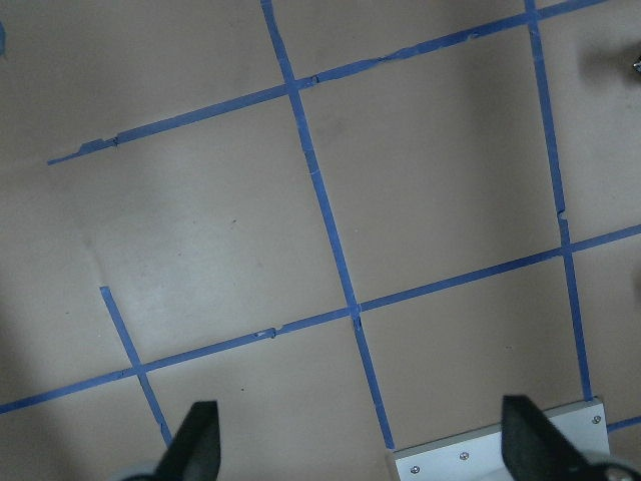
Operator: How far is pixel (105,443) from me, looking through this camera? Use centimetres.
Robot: 54.2 cm.
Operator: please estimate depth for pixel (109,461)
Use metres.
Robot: 0.548 m.
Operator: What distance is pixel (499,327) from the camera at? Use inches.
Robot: 20.7 in.
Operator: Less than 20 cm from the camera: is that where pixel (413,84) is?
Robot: No.
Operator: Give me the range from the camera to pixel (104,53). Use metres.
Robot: 0.436 m.
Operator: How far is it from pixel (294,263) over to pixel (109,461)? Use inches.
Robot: 12.9 in.
